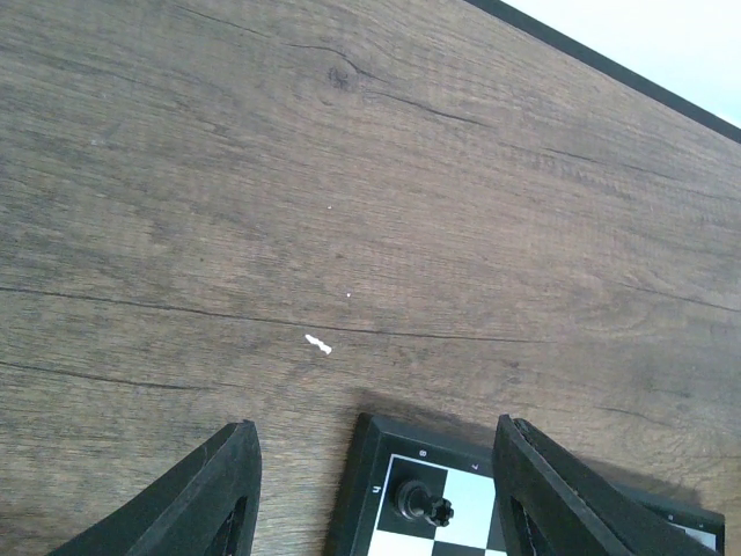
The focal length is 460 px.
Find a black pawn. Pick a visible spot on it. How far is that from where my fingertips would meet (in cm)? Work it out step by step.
Where the fingertips would meet: at (378, 447), depth ≈ 9.5 cm
Black pawn: at (415, 503), depth ≈ 20.0 cm
Forward = object depth − fingertip depth = 20.0 − 9.5 = 10.5 cm
Right of the fingertips ≈ 1.7 cm
Down from the fingertips ≈ 6.3 cm
Straight-line distance = √(forward² + right² + down²) = √(10.5² + 1.7² + 6.3²) = 12.4 cm
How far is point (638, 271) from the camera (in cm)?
33.6
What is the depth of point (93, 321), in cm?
17.9
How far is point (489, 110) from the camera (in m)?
0.29
